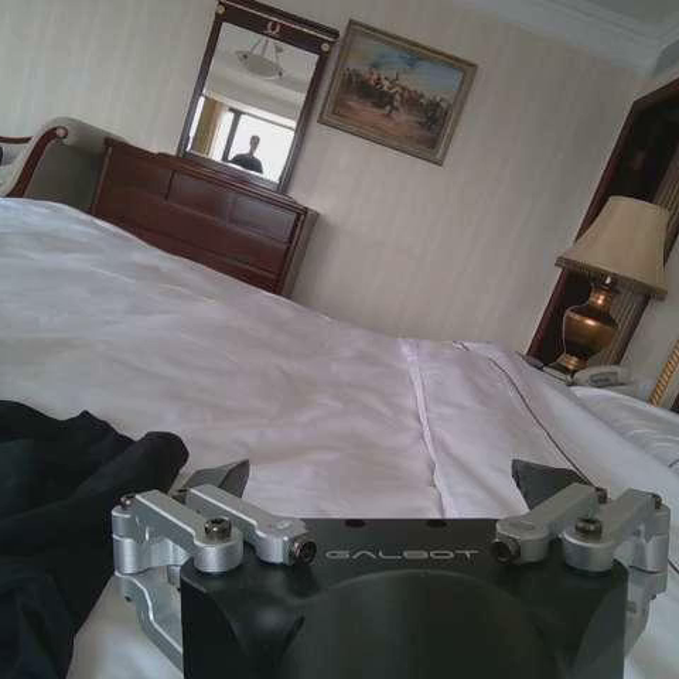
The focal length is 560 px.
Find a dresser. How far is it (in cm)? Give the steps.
Location: (215, 219)
Endpoints: (100, 177), (301, 252)
Apparent size = √((301 − 100)² + (252 − 177)²) = 215 px
Actual size ≈ 117.1 cm
Distance from the camera = focal length × actual size / apparent size = 560 × 117.1 / 215 = 305.0 cm
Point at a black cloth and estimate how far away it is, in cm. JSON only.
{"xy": [14, 487], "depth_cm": 33.8}
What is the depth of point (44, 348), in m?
0.633
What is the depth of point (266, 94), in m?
3.310
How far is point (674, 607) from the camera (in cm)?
38.8
